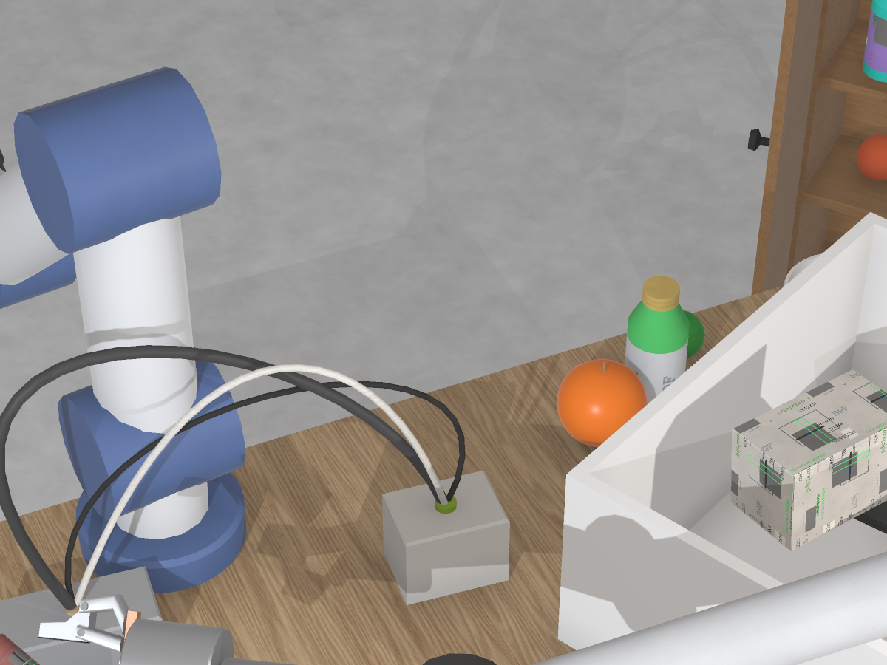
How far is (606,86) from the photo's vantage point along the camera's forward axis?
3.695m

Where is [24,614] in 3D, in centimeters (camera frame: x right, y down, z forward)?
(-30.4, 20.4, 155.1)

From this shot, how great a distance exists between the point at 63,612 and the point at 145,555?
0.091 m

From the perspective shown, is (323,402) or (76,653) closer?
(76,653)

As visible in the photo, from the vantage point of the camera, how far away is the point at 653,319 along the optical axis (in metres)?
1.730

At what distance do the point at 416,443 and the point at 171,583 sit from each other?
0.238m

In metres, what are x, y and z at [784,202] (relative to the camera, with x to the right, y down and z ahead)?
(0.460, -0.176, 2.887)

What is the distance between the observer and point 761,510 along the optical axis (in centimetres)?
154.4

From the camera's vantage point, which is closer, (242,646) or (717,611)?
(717,611)

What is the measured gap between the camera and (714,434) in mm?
1642

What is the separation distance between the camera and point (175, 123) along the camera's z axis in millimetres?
1421

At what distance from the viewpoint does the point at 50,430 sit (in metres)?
3.025

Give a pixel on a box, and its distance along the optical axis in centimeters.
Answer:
[813,460], 150.1 centimeters

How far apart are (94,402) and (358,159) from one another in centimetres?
199.6

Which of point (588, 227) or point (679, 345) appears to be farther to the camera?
point (588, 227)

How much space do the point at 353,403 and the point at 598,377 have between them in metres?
0.258

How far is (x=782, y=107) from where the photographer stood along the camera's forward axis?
8.571 feet

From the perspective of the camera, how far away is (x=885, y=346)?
5.823ft
